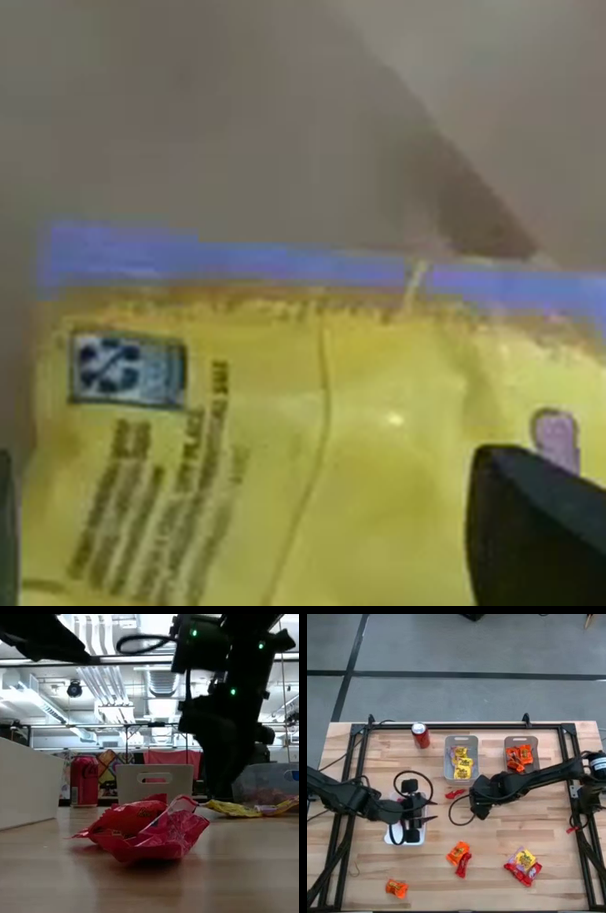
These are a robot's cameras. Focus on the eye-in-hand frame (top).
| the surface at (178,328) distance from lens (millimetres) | 128 |
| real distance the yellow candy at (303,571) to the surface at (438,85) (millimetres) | 63 |
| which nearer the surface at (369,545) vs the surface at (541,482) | surface at (541,482) |
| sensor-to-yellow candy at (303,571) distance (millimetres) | 134 |
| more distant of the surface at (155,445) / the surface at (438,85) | surface at (438,85) |
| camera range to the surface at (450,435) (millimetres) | 137 |
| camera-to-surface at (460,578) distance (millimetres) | 138 |
